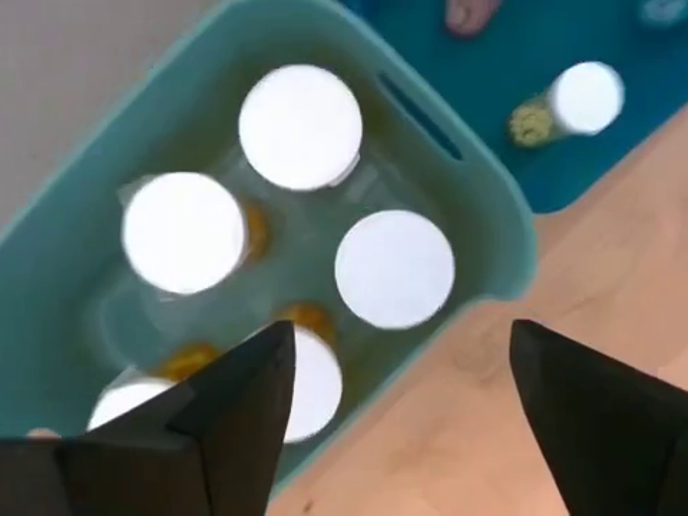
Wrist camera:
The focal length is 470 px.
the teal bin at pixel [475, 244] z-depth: 202 mm
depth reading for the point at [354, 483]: 251 mm
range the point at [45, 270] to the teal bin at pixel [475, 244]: 177 mm
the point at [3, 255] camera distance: 165 mm
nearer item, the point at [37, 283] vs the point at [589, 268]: The point at [37, 283]
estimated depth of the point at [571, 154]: 198 mm
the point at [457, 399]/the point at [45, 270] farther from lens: The point at [457, 399]
